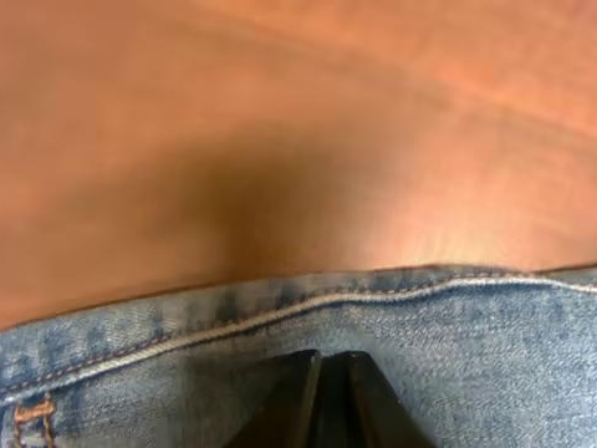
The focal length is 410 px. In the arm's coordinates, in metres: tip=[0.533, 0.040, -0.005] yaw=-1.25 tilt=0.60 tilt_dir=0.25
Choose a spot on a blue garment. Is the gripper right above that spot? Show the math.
Blue garment: at (576, 359)
Where the gripper would land: (332, 364)
Error right in the image ≈ 0.062 m
Error up in the image ≈ 0.002 m
Image right, in the arm's axes = (cos(yaw), sin(yaw)) = (cos(-1.25), sin(-1.25)) = (0.315, -0.949)
Image up, in the arm's axes = (-sin(yaw), cos(yaw)) = (0.949, 0.315)
Move = error right × image right + error up × image up = 0.062 × (0.315, -0.949) + 0.002 × (0.949, 0.315) = (0.021, -0.058) m
Target = tip + move = (0.533, 0.040) + (0.021, -0.058) = (0.554, -0.018) m
Distance to move = √(0.021² + (-0.058)²) = 0.062 m
Lined up (within 0.02 m)? 0.062 ≥ 0.02, so no
